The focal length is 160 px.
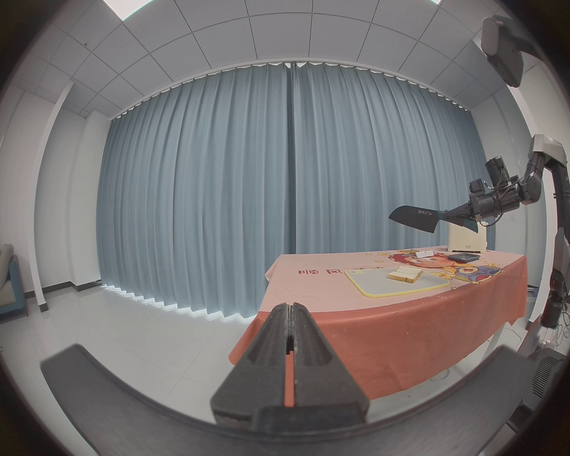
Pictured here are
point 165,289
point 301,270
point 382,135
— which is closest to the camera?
point 301,270

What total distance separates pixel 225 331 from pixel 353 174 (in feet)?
5.94

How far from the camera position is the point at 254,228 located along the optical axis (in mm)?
1322

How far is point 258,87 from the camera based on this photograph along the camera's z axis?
1306 mm

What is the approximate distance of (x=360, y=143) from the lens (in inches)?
49.60

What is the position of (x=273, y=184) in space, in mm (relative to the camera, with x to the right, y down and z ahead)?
(-92, -360, 1290)

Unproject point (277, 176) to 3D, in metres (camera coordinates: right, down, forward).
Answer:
(-0.059, -0.431, 1.287)

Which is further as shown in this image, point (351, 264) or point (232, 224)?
point (232, 224)

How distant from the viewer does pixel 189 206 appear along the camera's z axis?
4.407ft

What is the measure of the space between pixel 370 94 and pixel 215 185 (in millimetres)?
1950

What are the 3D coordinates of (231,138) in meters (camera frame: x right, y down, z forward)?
(-0.510, -0.851, 1.321)

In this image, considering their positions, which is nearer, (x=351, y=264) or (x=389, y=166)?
(x=351, y=264)

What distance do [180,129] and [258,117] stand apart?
89.4cm

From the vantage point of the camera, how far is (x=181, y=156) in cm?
133.5

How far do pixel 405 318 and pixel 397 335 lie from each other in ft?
0.11

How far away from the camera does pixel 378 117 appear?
1.25m

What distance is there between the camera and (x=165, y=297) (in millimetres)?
1369

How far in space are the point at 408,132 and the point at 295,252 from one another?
1.76 m

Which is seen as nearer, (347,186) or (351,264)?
(351,264)

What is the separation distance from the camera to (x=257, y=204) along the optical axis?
130.0 centimetres

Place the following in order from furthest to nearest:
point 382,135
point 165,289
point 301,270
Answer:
point 165,289 > point 382,135 > point 301,270

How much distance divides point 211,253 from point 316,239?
38.00 inches

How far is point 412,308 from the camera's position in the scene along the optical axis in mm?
209
